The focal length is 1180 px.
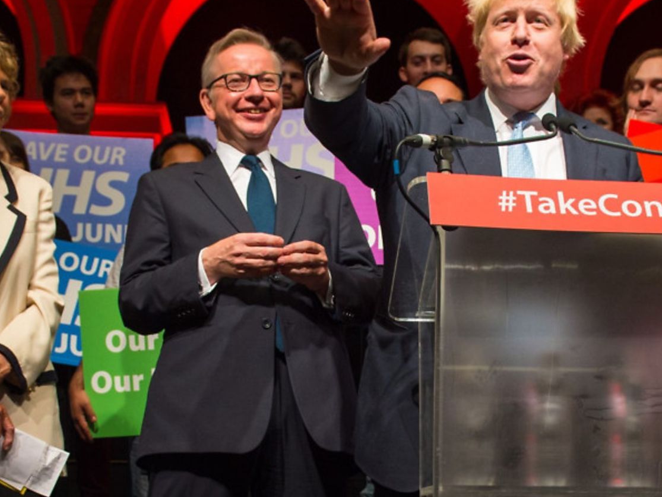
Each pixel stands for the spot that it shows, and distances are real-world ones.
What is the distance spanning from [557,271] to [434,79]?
8.88 ft

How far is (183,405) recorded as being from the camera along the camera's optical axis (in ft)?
8.53

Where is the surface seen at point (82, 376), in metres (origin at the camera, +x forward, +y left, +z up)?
(3.61, 0.76, -0.39)

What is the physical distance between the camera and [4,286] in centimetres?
280

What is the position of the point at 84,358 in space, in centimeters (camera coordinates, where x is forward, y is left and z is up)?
(353, 74, -33)

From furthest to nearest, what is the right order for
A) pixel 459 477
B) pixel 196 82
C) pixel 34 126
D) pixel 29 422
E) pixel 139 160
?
pixel 196 82
pixel 34 126
pixel 139 160
pixel 29 422
pixel 459 477

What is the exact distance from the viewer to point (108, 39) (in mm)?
7153

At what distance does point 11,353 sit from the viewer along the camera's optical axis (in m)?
2.69

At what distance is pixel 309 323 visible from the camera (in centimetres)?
271

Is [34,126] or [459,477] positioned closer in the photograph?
[459,477]

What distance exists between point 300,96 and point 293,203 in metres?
2.27

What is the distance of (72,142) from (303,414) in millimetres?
2765

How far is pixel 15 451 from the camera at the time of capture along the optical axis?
270 centimetres

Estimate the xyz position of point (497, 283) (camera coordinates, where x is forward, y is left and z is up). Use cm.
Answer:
(175, -24, -5)

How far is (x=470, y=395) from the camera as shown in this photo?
1.73 metres

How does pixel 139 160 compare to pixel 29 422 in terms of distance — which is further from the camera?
pixel 139 160

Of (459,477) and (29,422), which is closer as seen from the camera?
(459,477)

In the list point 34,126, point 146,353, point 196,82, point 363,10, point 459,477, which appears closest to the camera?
point 459,477

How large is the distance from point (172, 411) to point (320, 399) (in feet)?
1.08

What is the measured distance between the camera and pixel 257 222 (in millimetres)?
2841

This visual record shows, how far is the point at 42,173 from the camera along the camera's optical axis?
497 centimetres

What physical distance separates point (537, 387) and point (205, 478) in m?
1.04

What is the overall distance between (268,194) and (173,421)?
24.5 inches
